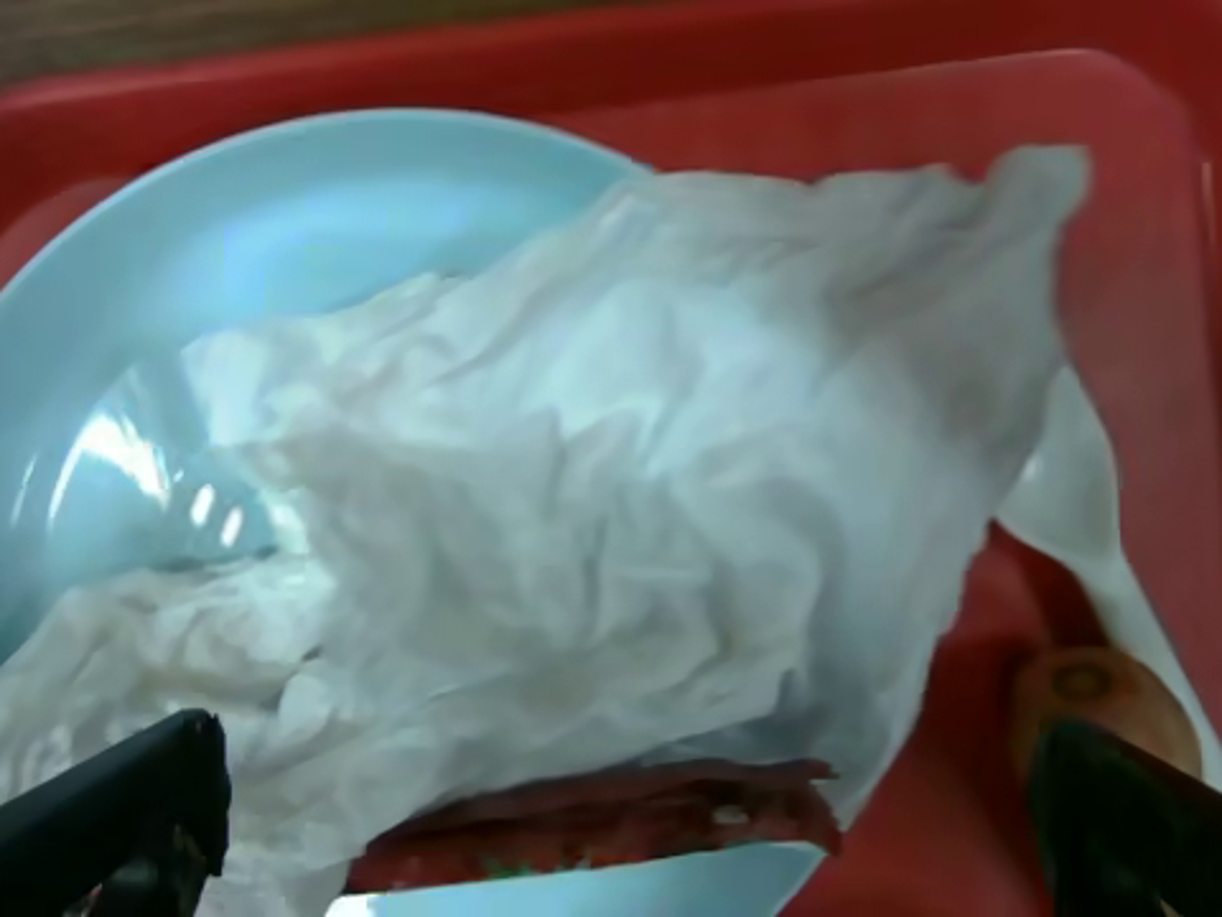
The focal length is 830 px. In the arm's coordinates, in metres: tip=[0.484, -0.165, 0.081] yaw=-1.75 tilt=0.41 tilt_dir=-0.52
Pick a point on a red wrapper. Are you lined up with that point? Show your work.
Red wrapper: at (609, 816)
Where the gripper would land: (580, 618)
Gap right in the image ≈ 0.005 m
Gap up in the image ≈ -0.032 m
Image right, in the arm's axes = (cos(yaw), sin(yaw)) = (cos(-1.75), sin(-1.75)) = (-0.178, -0.984)
Image up, in the arm's axes = (-sin(yaw), cos(yaw)) = (0.984, -0.178)
Move = gap right × image right + gap up × image up = 0.005 × (-0.178, -0.984) + (-0.032) × (0.984, -0.178) = (-0.032, 0.001) m
Target = tip + move = (0.484, -0.165) + (-0.032, 0.001) = (0.452, -0.164) m
Distance to move = √((-0.032)² + 0.001²) = 0.032 m
Lined up (within 0.02 m)? 0.032 ≥ 0.02, so no
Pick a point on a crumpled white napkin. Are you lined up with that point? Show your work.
Crumpled white napkin: at (632, 485)
Where the gripper would land: (580, 618)
Gap right in the image ≈ 0.010 m
Gap up in the image ≈ 0.025 m
Image right, in the arm's axes = (cos(yaw), sin(yaw)) = (cos(-1.75), sin(-1.75)) = (-0.178, -0.984)
Image up, in the arm's axes = (-sin(yaw), cos(yaw)) = (0.984, -0.178)
Move = gap right × image right + gap up × image up = 0.010 × (-0.178, -0.984) + 0.025 × (0.984, -0.178) = (0.023, -0.014) m
Target = tip + move = (0.484, -0.165) + (0.023, -0.014) = (0.507, -0.179) m
Distance to move = √(0.023² + (-0.014)²) = 0.027 m
Lined up (within 0.02 m)? 0.027 ≥ 0.02, so no
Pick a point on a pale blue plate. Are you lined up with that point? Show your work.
Pale blue plate: at (126, 334)
Where the gripper would land: (580, 618)
Gap right in the image ≈ -0.084 m
Gap up in the image ≈ 0.052 m
Image right, in the arm's axes = (cos(yaw), sin(yaw)) = (cos(-1.75), sin(-1.75)) = (-0.178, -0.984)
Image up, in the arm's axes = (-sin(yaw), cos(yaw)) = (0.984, -0.178)
Move = gap right × image right + gap up × image up = -0.084 × (-0.178, -0.984) + 0.052 × (0.984, -0.178) = (0.066, 0.073) m
Target = tip + move = (0.484, -0.165) + (0.066, 0.073) = (0.550, -0.092) m
Distance to move = √(0.066² + 0.073²) = 0.098 m
Lined up (within 0.02 m)? 0.098 ≥ 0.02, so no
